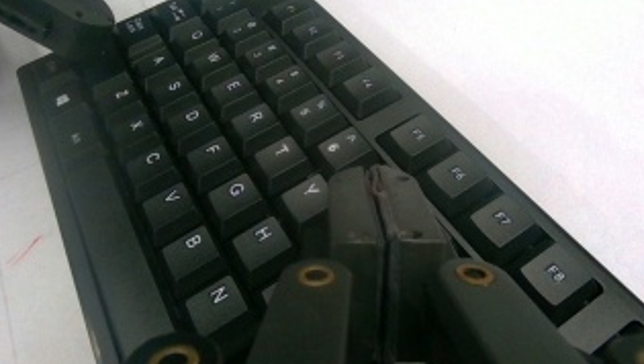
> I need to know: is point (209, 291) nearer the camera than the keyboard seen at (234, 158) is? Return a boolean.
True
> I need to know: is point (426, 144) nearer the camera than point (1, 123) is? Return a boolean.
True
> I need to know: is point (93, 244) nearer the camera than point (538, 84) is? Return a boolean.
True
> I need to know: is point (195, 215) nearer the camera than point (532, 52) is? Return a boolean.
True
